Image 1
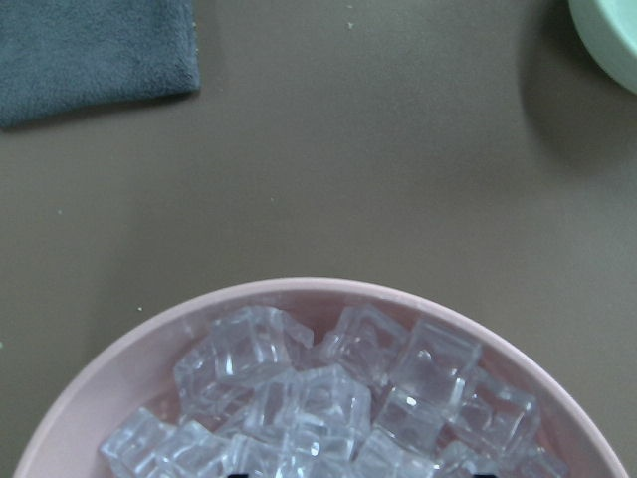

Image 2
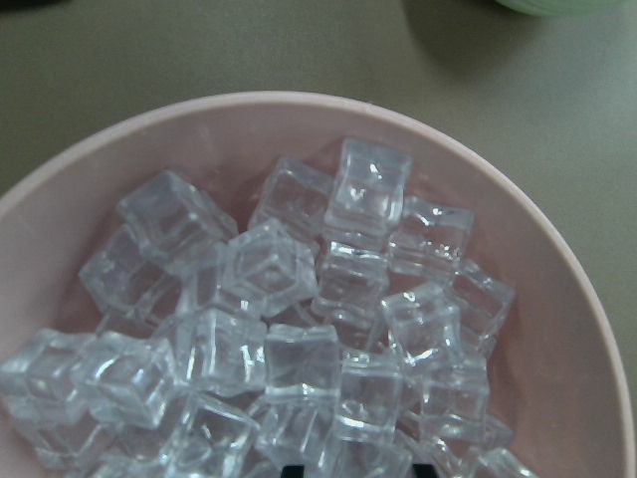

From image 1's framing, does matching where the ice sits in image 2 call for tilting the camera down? yes
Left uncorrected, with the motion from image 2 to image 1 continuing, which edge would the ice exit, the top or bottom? bottom
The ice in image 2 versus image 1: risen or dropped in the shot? risen
